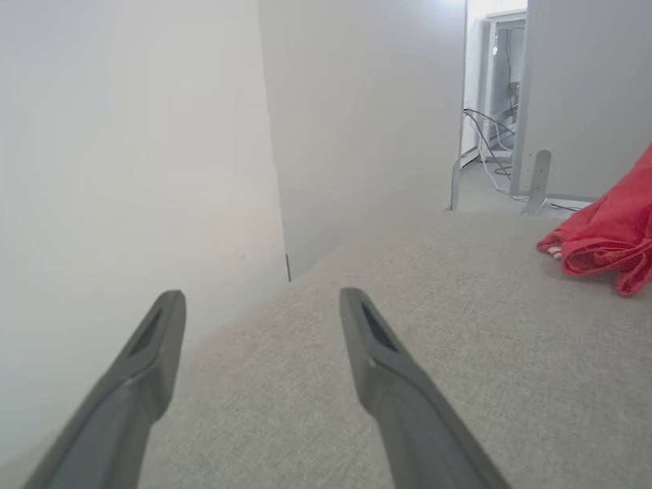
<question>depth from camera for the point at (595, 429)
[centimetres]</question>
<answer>21.5 cm.</answer>
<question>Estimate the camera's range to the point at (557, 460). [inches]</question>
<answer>7.9 in.</answer>
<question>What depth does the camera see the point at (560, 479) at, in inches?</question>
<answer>7.5 in.</answer>
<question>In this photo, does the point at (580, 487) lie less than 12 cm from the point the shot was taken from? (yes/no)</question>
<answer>No.</answer>
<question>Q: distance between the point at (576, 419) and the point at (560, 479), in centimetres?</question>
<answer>4.1 cm.</answer>
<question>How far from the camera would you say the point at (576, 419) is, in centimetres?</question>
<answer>22.1 cm.</answer>
